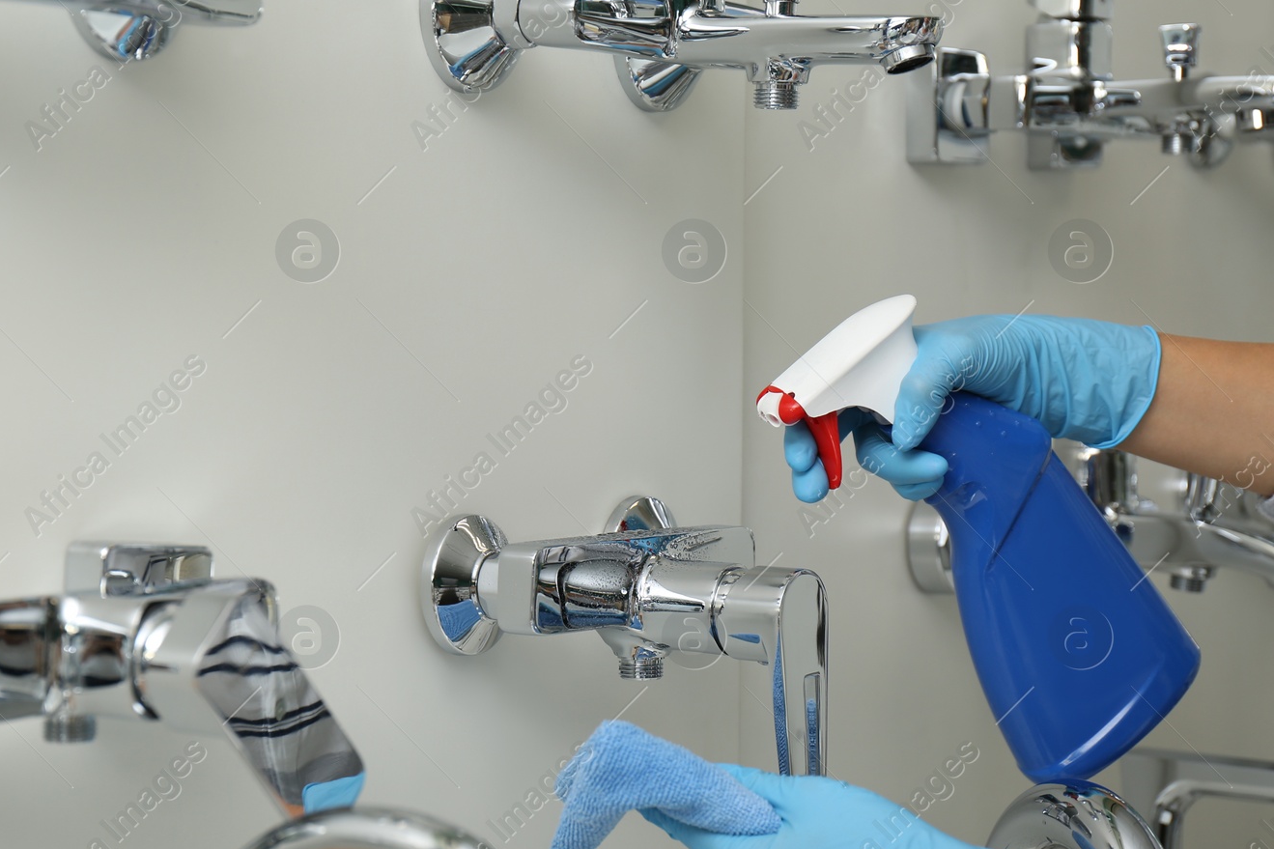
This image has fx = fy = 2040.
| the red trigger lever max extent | 5.5 centimetres |
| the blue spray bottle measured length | 24.5 centimetres |
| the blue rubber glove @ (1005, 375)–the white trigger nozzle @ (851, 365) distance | 16.4 centimetres |
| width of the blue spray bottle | 8.0 centimetres |
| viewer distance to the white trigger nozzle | 93.8 centimetres |
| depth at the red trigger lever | 94.9 centimetres |
